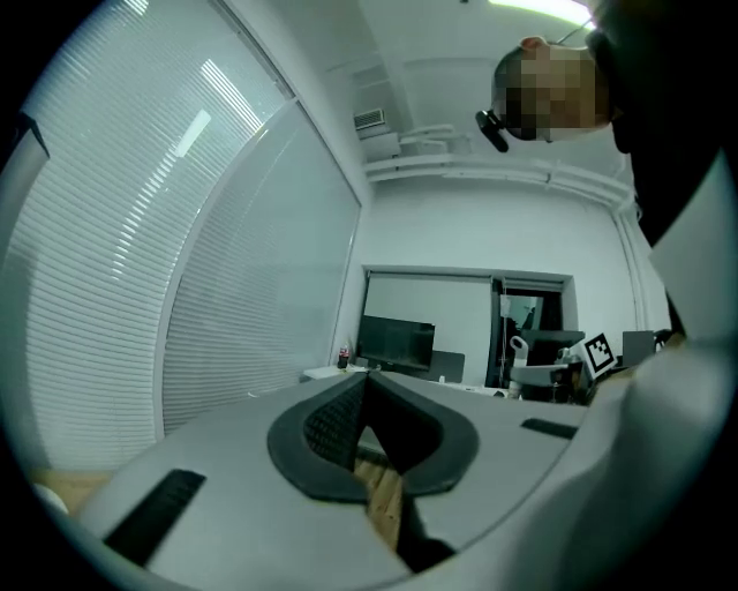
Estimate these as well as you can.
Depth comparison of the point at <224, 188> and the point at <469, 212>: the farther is the point at <469, 212>.
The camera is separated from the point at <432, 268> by 1.61 m.
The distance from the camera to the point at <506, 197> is 1.49 m.
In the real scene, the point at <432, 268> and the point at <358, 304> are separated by 0.83 m, point to point.
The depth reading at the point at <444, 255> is 1.56 m.
